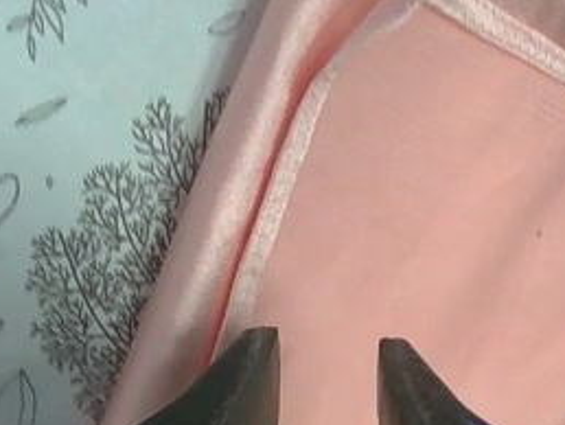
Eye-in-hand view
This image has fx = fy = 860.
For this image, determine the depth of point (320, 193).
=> It's roughly 170 millimeters from the lens.
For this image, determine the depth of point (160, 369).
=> It's roughly 157 millimeters from the lens.
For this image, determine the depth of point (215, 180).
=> It's roughly 155 millimeters from the lens.
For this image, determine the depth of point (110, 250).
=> It's roughly 151 millimeters from the lens.
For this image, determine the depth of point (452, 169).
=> It's roughly 191 millimeters from the lens.
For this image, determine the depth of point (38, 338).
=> It's roughly 146 millimeters from the lens.
